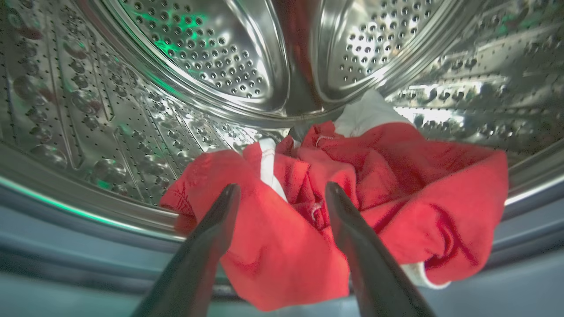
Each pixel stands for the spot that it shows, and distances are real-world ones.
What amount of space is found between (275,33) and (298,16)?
0.036 metres

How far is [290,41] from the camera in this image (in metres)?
0.290

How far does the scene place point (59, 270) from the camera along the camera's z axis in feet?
0.322

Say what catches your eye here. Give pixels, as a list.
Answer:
- clothes [396, 185]

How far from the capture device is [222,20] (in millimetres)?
271

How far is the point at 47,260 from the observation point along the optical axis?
3.86 inches

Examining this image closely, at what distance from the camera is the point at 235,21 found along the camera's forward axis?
27.4 cm

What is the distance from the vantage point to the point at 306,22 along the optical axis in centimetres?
27.1

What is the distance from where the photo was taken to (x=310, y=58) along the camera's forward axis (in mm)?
303

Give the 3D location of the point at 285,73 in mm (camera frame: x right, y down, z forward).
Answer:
(4, -143, 319)

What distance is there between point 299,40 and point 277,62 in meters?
0.043

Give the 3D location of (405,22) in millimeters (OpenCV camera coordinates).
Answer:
(157, -189, 268)

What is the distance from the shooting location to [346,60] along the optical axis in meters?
0.313
